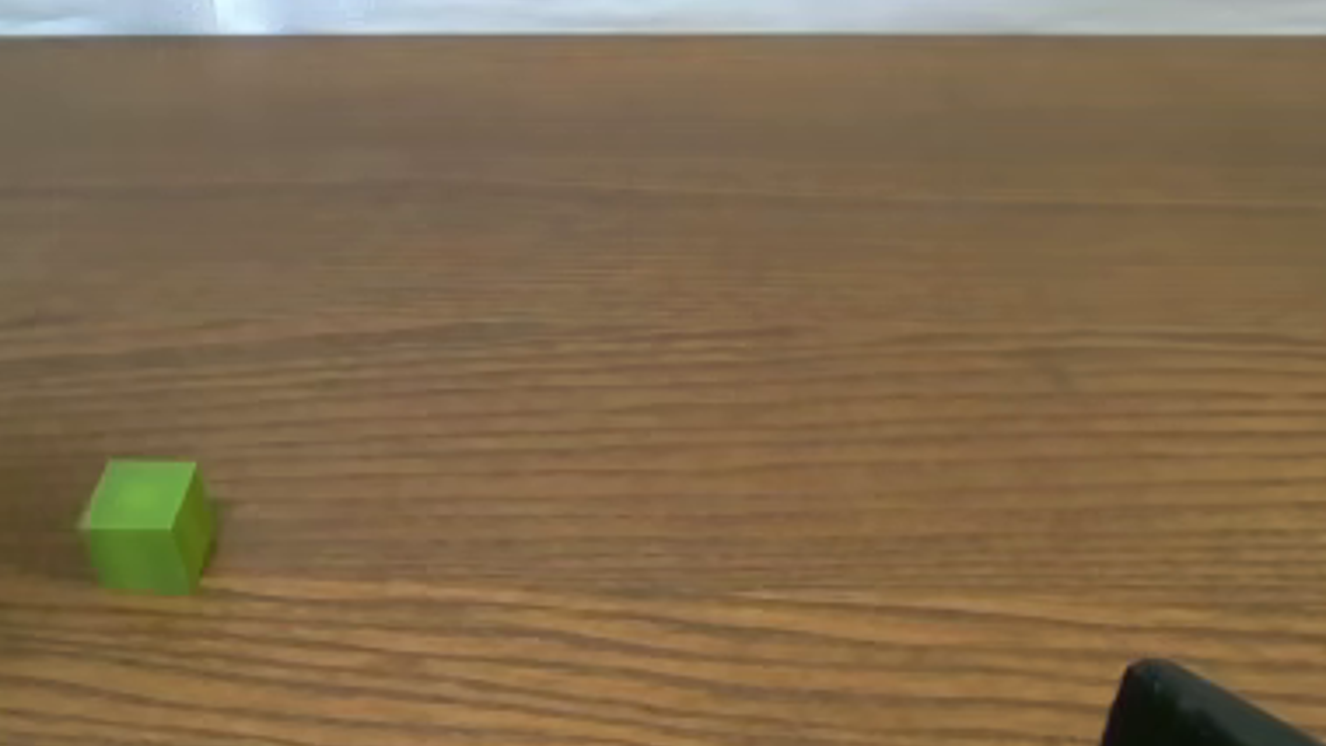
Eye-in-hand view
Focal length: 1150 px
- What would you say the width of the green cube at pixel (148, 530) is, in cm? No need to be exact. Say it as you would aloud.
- Four centimetres
